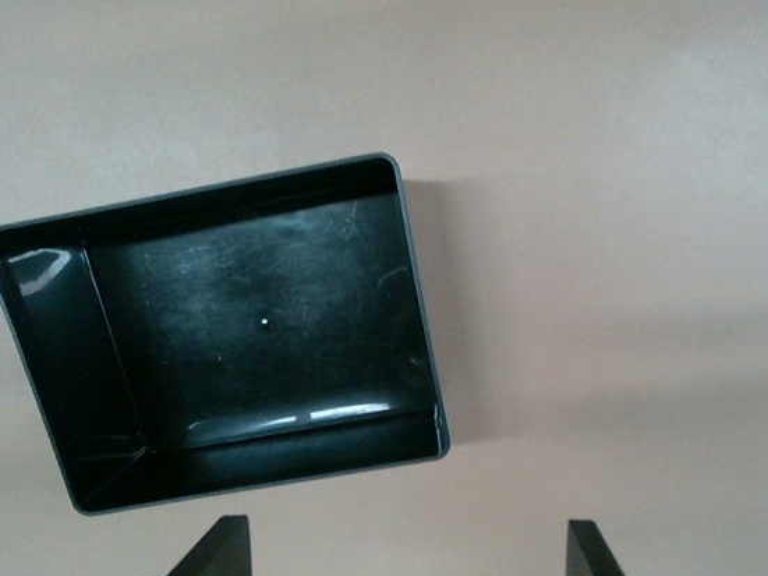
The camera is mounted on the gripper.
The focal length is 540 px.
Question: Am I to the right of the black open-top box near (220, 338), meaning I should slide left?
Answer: Yes.

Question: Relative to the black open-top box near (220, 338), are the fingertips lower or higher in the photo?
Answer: Lower.

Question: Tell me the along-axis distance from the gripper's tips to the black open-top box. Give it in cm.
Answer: 35.4 cm.

